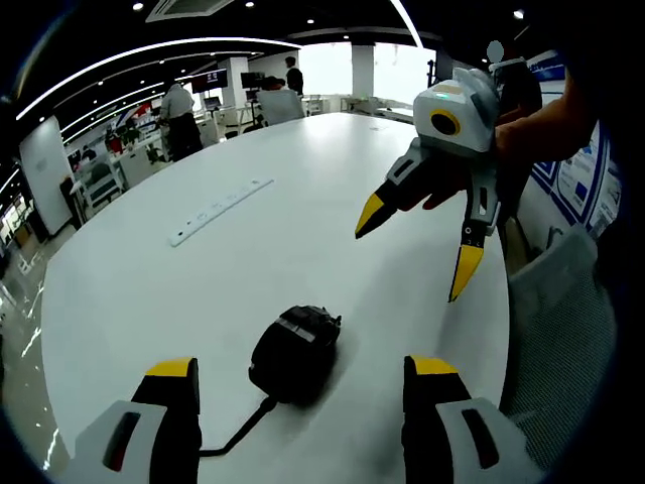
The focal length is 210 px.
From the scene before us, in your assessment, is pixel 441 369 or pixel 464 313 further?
pixel 464 313

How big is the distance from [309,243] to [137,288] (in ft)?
1.020

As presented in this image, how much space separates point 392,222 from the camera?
1.242 feet

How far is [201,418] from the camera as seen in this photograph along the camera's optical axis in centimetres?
15.4

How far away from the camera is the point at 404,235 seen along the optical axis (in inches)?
13.83

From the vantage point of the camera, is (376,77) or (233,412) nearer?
(233,412)

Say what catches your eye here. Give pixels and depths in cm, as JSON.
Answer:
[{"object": "table", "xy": [252, 252], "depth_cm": 32.8}]

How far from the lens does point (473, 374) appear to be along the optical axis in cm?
17.2

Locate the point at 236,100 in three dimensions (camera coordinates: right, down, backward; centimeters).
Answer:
(-180.1, -372.1, -393.2)

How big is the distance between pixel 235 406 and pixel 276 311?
0.127m

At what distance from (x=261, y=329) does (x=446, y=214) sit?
0.438 m

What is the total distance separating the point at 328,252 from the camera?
32.4cm

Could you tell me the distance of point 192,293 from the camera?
0.272m

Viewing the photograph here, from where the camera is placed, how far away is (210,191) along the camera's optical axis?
1.621 feet

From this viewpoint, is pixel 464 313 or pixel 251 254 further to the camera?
pixel 251 254

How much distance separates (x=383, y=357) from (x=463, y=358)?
4.25 inches

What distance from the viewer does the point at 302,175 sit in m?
0.526

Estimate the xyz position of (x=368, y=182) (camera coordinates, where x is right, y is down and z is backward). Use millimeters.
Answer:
(142, -182, -498)
